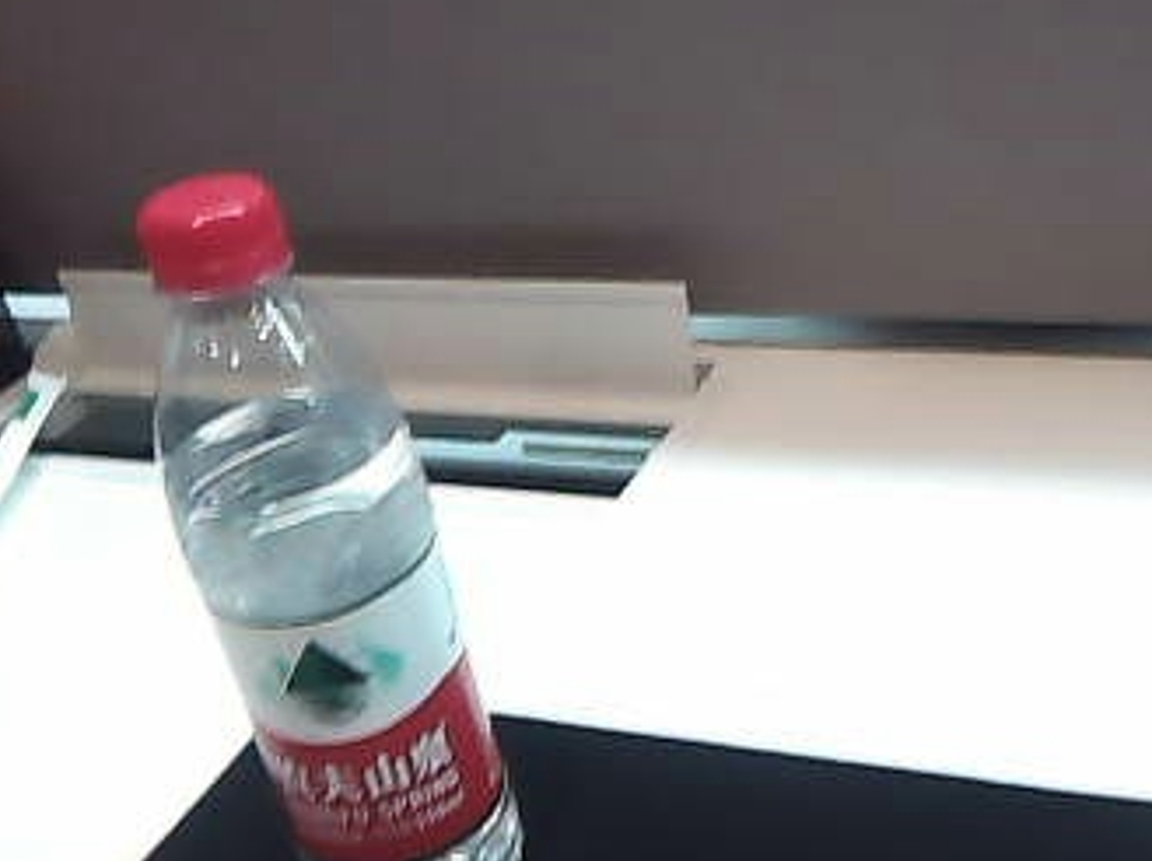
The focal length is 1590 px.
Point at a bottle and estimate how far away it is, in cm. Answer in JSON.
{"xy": [323, 596], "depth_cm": 39.8}
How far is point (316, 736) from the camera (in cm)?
41.9
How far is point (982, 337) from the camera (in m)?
0.733
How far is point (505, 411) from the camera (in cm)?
75.5
